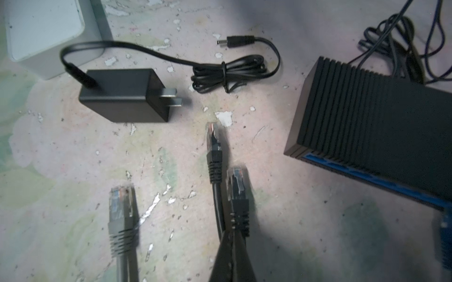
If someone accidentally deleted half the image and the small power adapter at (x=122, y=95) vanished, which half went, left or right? left
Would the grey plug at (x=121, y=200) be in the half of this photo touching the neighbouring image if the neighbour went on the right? no
